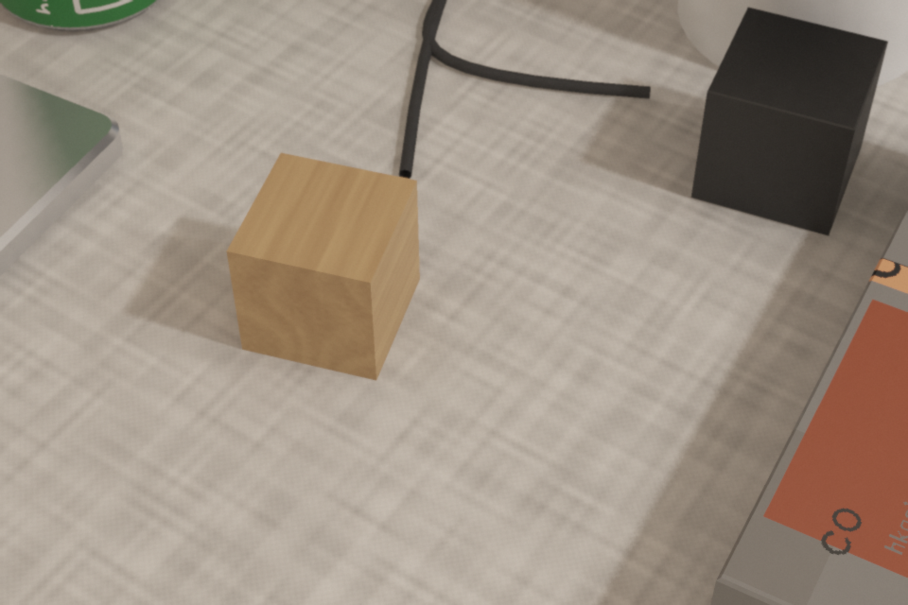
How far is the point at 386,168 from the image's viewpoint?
499 millimetres

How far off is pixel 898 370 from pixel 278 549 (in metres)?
0.165

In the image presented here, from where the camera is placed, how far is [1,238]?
46.2cm

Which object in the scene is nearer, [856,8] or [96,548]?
[96,548]

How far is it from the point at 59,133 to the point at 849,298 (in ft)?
0.815

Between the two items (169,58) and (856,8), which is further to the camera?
(169,58)

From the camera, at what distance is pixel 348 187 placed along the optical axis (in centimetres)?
43.5

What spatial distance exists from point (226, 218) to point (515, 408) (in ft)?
0.378

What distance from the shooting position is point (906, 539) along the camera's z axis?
0.363 metres

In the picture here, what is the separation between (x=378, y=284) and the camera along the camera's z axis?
419mm

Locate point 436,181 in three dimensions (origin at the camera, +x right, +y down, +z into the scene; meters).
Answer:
(-0.006, -0.038, 0.495)

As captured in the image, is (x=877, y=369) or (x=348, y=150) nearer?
(x=877, y=369)

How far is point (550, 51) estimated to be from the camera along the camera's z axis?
21.19 inches

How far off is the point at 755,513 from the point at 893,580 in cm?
3.4

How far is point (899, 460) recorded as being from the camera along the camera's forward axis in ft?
1.241

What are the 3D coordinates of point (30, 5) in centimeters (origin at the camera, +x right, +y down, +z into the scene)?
(-14.5, -10.2, 53.6)

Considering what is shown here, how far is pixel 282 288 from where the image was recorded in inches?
16.65
